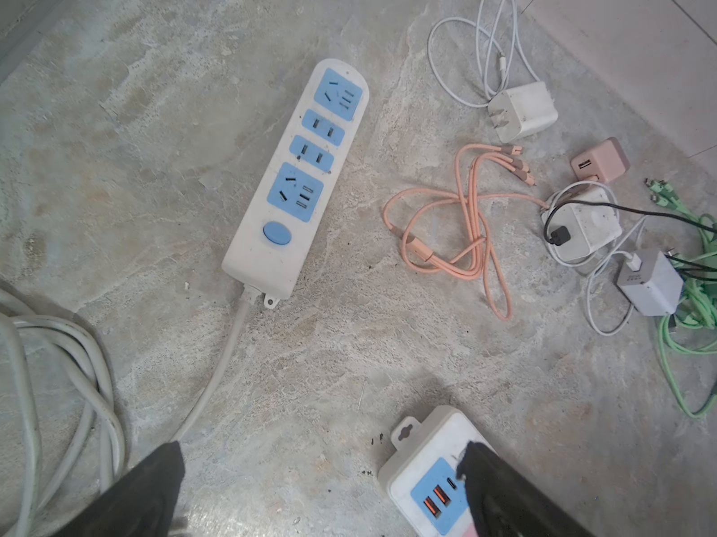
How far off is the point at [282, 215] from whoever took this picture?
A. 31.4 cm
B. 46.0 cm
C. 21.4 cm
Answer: C
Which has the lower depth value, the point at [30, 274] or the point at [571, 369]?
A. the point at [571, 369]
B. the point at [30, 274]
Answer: B
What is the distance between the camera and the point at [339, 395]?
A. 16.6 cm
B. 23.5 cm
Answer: B
